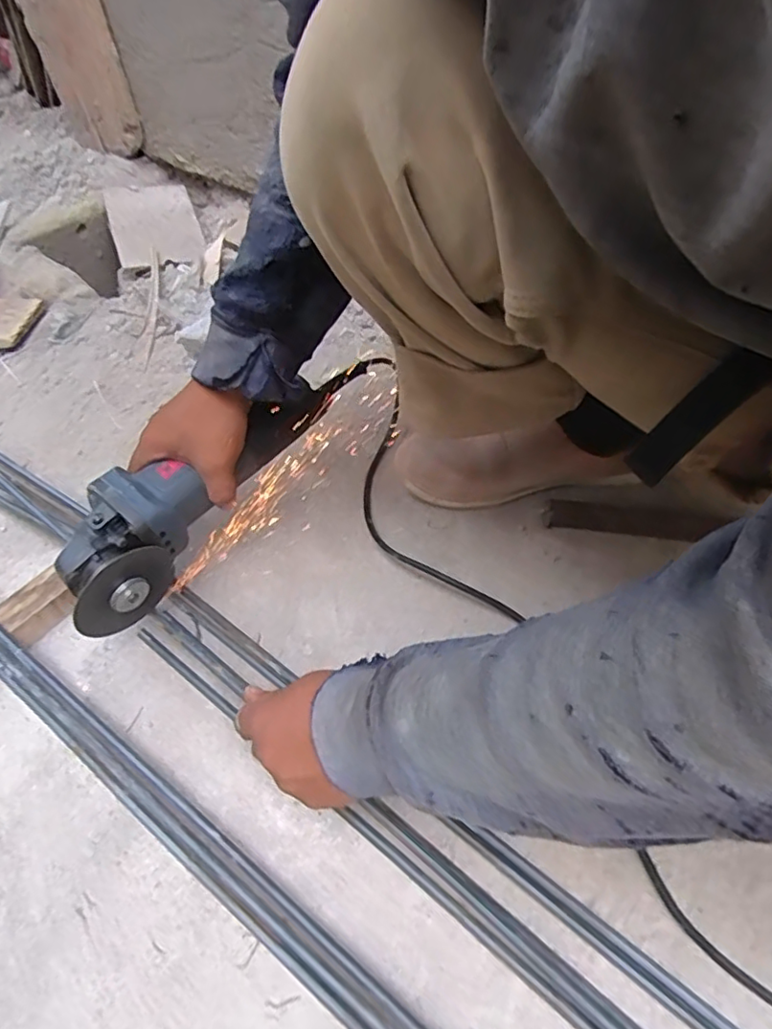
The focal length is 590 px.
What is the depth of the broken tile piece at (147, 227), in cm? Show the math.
Edges: (108, 227), (201, 227)
Real size ~ 15.0 cm
Size in pixels = 201 - 108 = 93 px
Depth = focal length * real size / size in pixels = 590 * 15.0 / 93 = 95.2 cm
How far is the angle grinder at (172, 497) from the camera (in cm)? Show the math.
Edges: (314, 392), (103, 638)
Real size ~ 27.1 cm
Size in pixels = sqrt((314 - 103)**2 + (638 - 392)**2) = 324 px
Depth = focal length * real size / size in pixels = 590 * 27.1 / 324 = 49.3 cm
